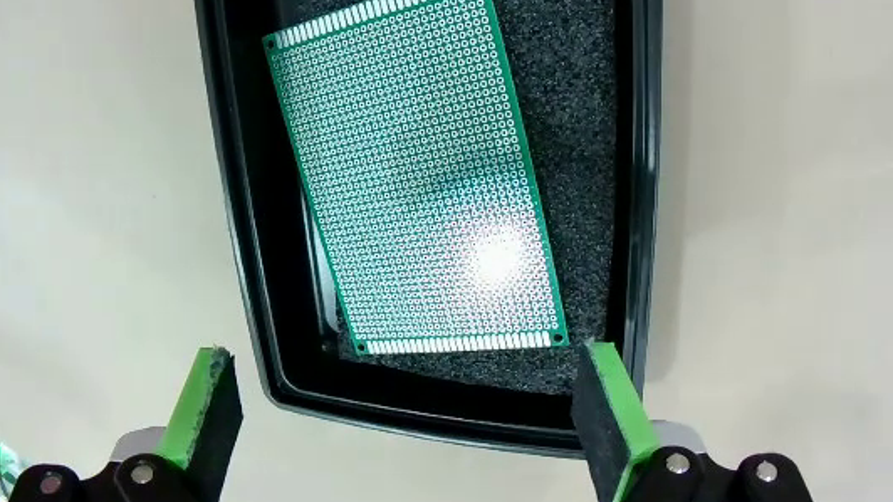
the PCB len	12.2 cm
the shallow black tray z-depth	18.8 cm
